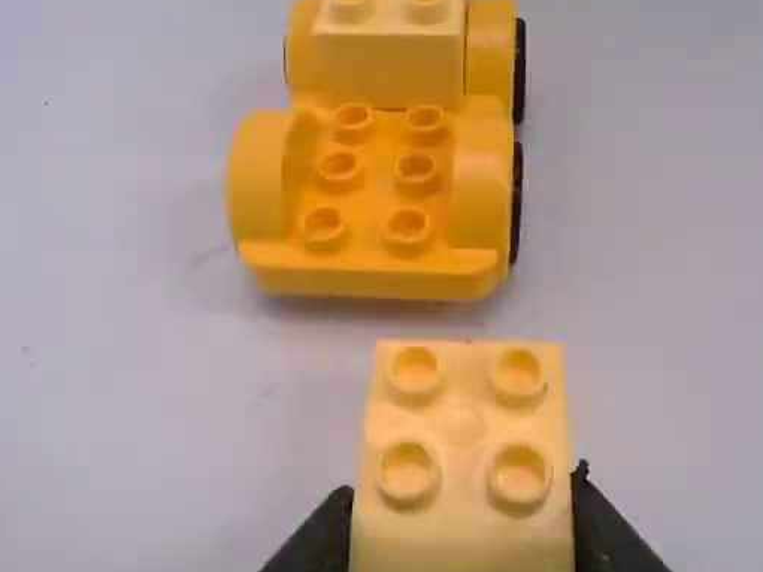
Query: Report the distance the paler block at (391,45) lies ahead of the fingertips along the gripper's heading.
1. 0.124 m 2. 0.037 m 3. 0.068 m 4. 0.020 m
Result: 3. 0.068 m
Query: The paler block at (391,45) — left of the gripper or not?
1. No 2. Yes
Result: 2. Yes
